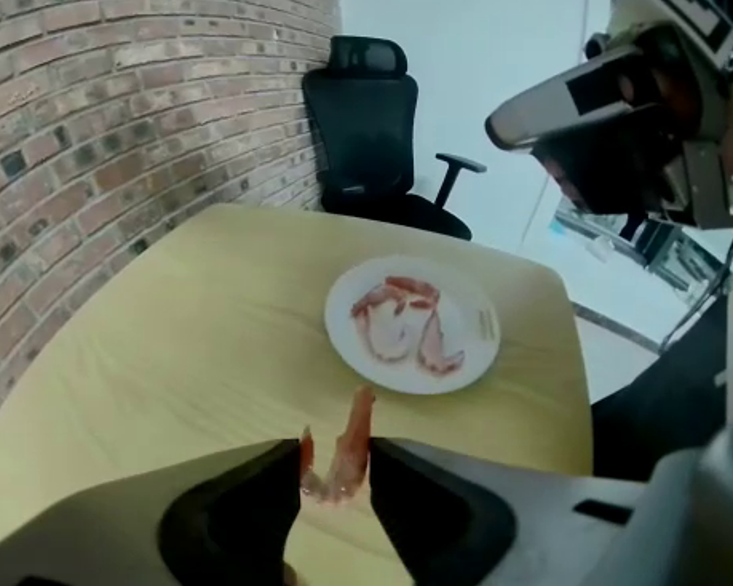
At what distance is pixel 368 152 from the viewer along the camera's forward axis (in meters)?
0.99

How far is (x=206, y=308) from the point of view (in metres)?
0.22

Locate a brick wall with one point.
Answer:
(58, 149)

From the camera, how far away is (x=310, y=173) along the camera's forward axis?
1.03 metres

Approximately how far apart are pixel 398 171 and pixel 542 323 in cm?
107.8

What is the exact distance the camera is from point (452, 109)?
3.252ft

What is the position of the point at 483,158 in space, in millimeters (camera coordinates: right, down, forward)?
(584, -666, 1085)

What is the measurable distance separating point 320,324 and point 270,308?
0.06 metres

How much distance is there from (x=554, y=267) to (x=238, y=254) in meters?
1.60

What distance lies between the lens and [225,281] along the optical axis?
0.817 ft

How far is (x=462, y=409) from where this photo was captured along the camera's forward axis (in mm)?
158

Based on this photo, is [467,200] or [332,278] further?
[467,200]

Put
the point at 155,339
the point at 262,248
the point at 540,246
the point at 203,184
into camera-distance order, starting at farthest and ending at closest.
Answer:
the point at 540,246 → the point at 203,184 → the point at 262,248 → the point at 155,339

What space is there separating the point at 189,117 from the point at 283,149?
407mm

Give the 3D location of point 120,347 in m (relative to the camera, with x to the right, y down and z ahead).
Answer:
(-0.260, 0.052, 0.172)

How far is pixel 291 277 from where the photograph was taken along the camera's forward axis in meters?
0.26

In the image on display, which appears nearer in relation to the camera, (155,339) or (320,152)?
(155,339)

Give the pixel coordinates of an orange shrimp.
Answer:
[345, 452]

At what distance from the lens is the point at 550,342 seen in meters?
0.20

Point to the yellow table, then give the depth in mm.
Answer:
(186, 340), 187 mm
